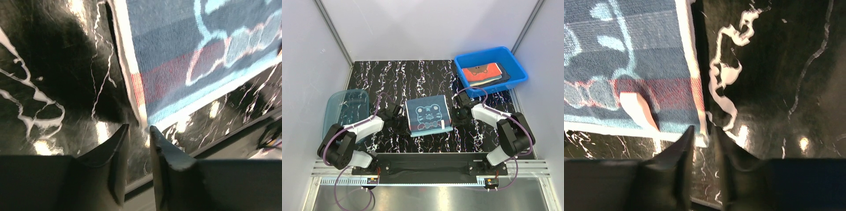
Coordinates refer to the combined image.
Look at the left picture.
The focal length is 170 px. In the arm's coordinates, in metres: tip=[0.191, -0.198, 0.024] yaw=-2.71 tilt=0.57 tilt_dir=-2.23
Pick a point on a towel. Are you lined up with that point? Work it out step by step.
Towel: at (198, 48)
Spot straight below the gripper: (132, 120)
Gap right in the picture ≈ 0.061 m
Gap up in the picture ≈ 0.059 m
Picture right, in the arm's axes = (cos(yaw), sin(yaw)) = (cos(-2.71), sin(-2.71)) = (-0.908, -0.418)
Picture up, in the arm's axes = (-sin(yaw), cos(yaw)) = (0.418, -0.908)
Move = gap right * picture right + gap up * picture up = 0.061 * (-0.908, -0.418) + 0.059 * (0.418, -0.908) = (-0.031, -0.079) m
New position = tip + move = (0.191, -0.198) + (-0.031, -0.079) = (0.160, -0.277) m
Length of the move = sqrt((-0.031)^2 + (-0.079)^2) = 0.085 m
Lined up (within 0.02 m)? 0.085 >= 0.02, so no
